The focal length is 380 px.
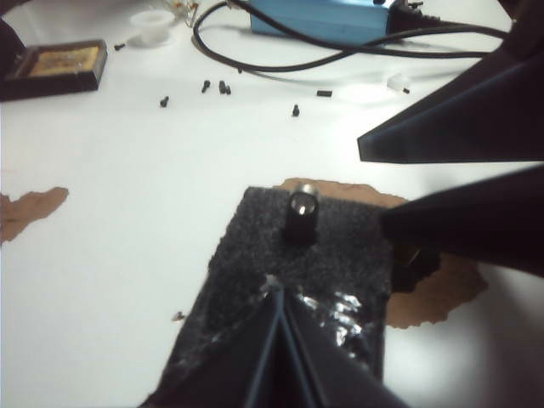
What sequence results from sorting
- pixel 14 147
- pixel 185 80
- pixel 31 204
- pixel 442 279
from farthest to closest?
pixel 185 80 → pixel 14 147 → pixel 31 204 → pixel 442 279

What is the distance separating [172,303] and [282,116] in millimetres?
160

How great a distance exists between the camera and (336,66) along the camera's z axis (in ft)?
1.094

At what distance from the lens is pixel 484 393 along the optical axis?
145 millimetres

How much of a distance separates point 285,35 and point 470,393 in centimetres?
34.4

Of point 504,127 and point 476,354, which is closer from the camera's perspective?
point 504,127

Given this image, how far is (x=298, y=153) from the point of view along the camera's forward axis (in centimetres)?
24.9

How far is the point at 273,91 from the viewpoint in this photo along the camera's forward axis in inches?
12.02

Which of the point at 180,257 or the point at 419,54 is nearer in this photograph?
the point at 180,257

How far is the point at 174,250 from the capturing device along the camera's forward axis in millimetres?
194

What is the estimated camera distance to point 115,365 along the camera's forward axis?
153 mm

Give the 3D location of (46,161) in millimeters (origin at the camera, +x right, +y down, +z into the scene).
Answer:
(-148, -27, 246)

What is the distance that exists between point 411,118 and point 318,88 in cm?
19.8

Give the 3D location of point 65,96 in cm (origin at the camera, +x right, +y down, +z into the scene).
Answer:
(-16.8, -8.5, 30.5)

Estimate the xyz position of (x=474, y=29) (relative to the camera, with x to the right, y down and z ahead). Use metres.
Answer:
(0.172, -0.154, 0.340)

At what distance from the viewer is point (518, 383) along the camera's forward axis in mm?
148

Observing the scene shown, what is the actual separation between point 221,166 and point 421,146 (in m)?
0.140

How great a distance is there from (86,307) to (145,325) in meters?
0.030

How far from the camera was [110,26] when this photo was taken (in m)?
0.410

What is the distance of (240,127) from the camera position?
26.8 centimetres

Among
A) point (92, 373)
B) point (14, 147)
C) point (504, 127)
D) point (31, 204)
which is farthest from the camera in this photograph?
point (14, 147)

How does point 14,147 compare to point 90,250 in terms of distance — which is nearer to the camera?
point 90,250

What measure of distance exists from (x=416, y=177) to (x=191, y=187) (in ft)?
0.437
